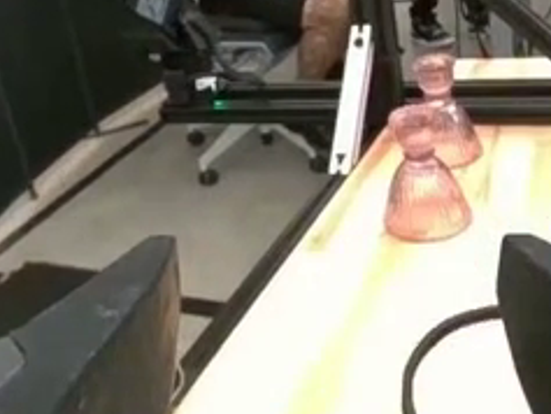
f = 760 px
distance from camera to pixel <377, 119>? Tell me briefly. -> Roughly 0.75 meters.
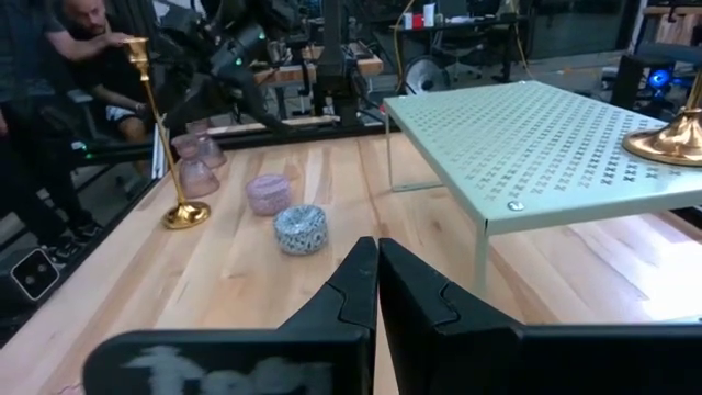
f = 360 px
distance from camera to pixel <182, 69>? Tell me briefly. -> Roughly 0.45 meters.
